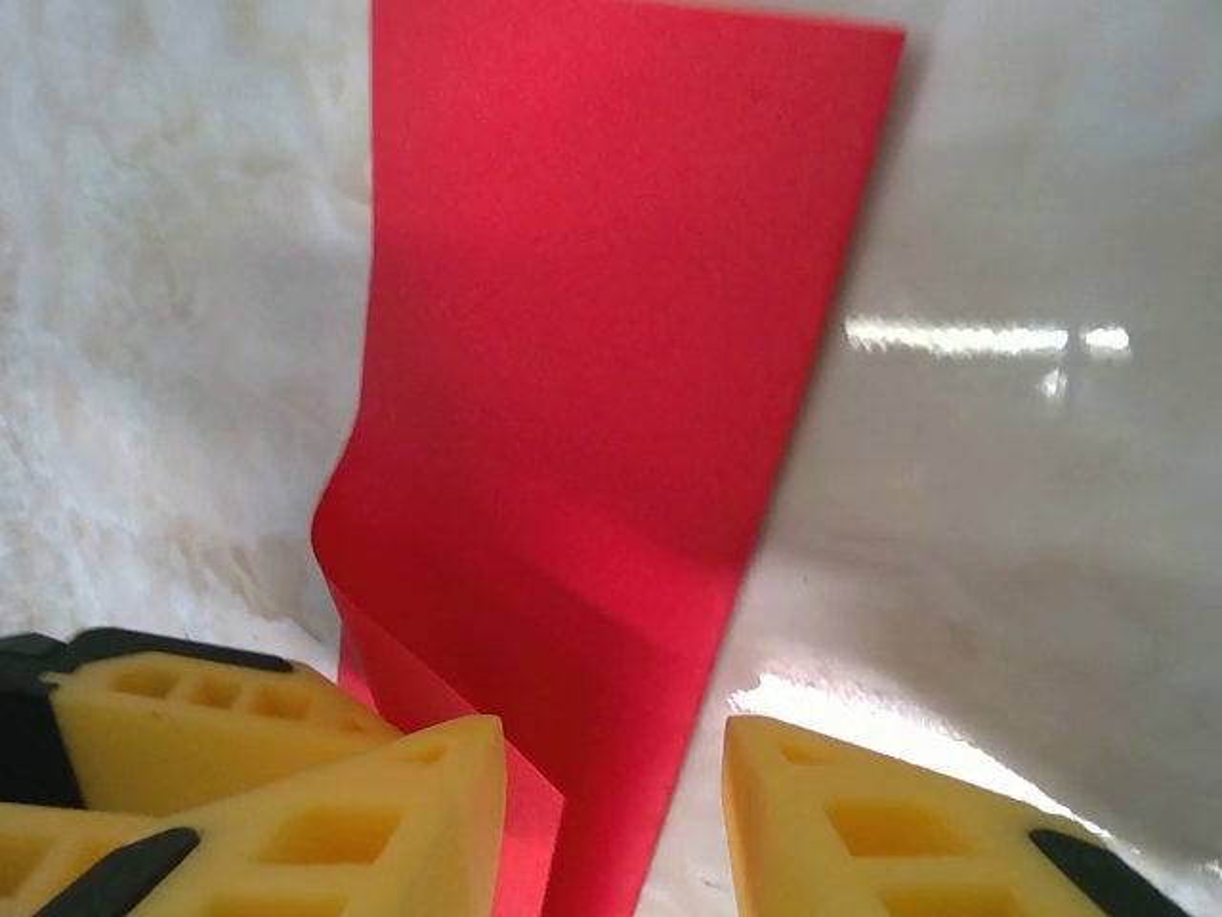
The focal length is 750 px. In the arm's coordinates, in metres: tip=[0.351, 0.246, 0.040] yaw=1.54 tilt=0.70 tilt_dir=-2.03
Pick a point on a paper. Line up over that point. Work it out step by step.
Paper: pixel (611, 325)
Where the gripper would land: (730, 668)
Gap right in the picture ~ -0.021 m
Gap up in the picture ~ 0.052 m
Picture right, in the arm's axes = (cos(yaw), sin(yaw)) = (cos(1.54), sin(1.54)) = (0.031, 1.000)
Picture up, in the arm's axes = (-sin(yaw), cos(yaw)) = (-1.000, 0.031)
Move = gap right * picture right + gap up * picture up = -0.021 * (0.031, 1.000) + 0.052 * (-1.000, 0.031) = (-0.053, -0.019) m
New position = tip + move = (0.351, 0.246) + (-0.053, -0.019) = (0.298, 0.227) m
Length of the move = sqrt((-0.053)**2 + (-0.019)**2) = 0.056 m
Already lined up (within 0.02 m)? 0.056 >= 0.02, so no
